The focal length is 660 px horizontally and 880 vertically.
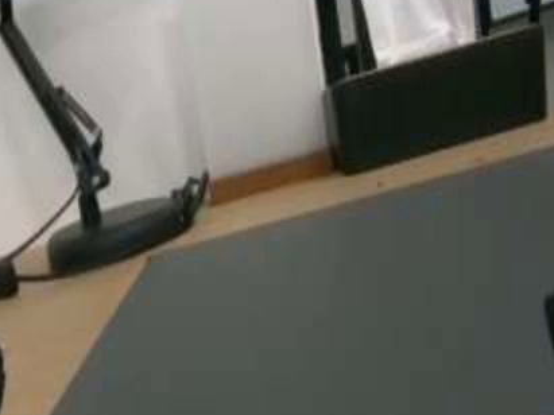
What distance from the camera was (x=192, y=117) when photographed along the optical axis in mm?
838

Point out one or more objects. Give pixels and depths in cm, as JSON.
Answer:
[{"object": "black tissue box", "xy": [433, 78], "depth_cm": 74.4}, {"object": "black desk lamp", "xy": [81, 179], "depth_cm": 70.3}]

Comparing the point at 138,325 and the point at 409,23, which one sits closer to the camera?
the point at 138,325

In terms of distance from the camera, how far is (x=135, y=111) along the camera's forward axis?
0.834 meters

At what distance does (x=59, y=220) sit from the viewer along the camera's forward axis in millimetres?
834

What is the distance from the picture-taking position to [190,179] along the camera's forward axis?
0.775 m

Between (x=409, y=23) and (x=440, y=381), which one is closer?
(x=440, y=381)

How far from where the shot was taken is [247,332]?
0.358 metres

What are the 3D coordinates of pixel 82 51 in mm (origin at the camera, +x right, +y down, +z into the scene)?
(-246, -146, 821)

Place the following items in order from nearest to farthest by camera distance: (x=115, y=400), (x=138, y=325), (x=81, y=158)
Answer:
(x=115, y=400) < (x=138, y=325) < (x=81, y=158)

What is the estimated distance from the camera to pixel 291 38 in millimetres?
809

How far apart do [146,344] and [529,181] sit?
1.019 ft

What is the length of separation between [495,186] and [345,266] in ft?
0.542

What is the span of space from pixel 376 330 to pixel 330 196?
0.353 meters

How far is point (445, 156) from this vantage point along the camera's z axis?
710mm

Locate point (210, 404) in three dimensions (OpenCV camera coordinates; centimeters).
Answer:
(-3.0, 6.5, 28.5)

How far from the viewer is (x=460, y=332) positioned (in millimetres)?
299

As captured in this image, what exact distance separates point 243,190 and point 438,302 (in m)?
0.495
